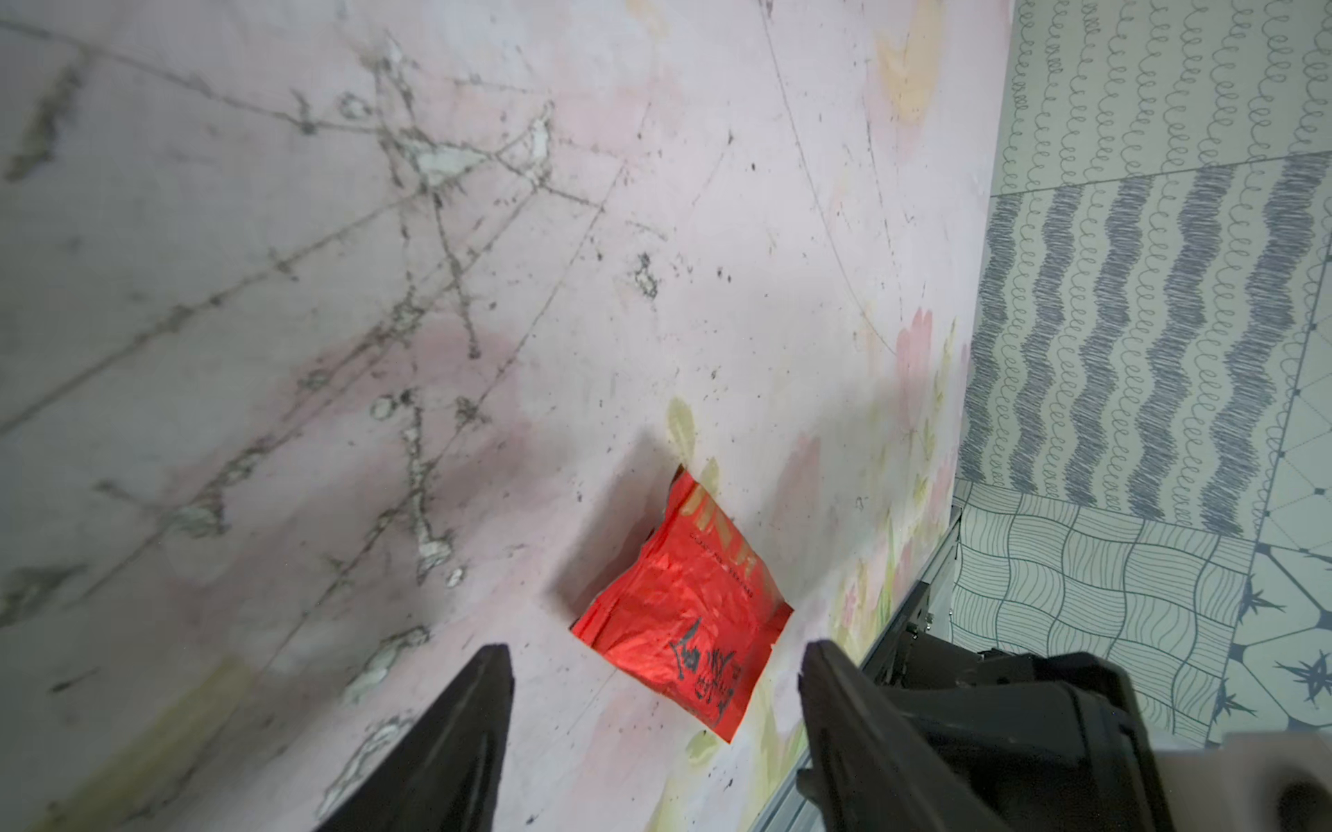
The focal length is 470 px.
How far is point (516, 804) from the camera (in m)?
0.130
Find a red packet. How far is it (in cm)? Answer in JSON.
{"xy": [687, 622], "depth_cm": 14.3}
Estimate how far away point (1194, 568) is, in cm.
51.6
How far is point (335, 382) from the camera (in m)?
0.086
